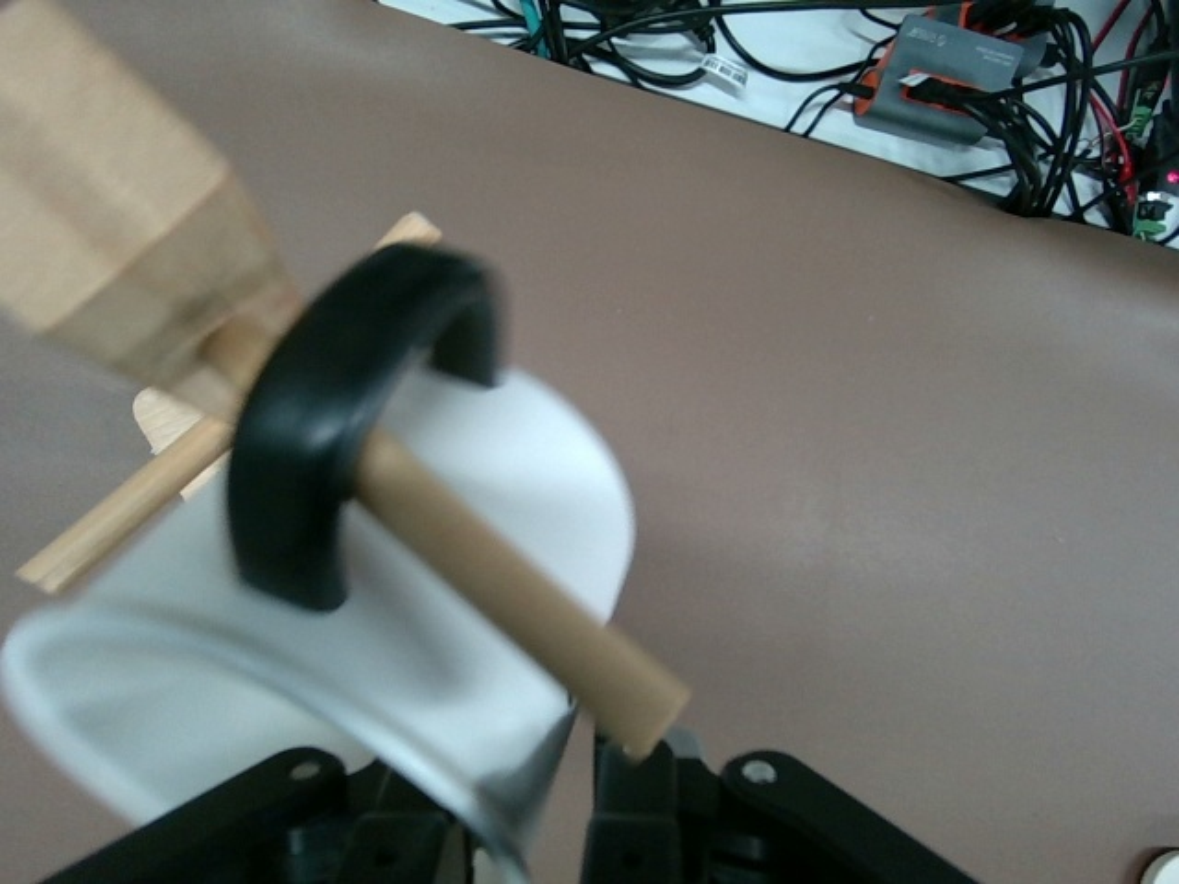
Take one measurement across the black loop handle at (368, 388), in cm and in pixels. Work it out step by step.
Real size ≈ 5.6 cm
Edges: (241, 575), (458, 257)
Size in pixels = √((458 - 241)² + (575 - 257)²) = 385 px
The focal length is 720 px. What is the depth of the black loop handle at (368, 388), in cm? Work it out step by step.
Depth = focal length · real size / size in pixels = 720 · 5.6 / 385 = 10.5 cm
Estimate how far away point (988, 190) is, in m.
0.525
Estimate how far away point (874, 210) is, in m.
0.495
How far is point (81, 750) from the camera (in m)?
0.133
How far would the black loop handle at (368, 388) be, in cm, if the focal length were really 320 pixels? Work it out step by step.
Depth = focal length · real size / size in pixels = 320 · 5.6 / 385 = 4.7 cm
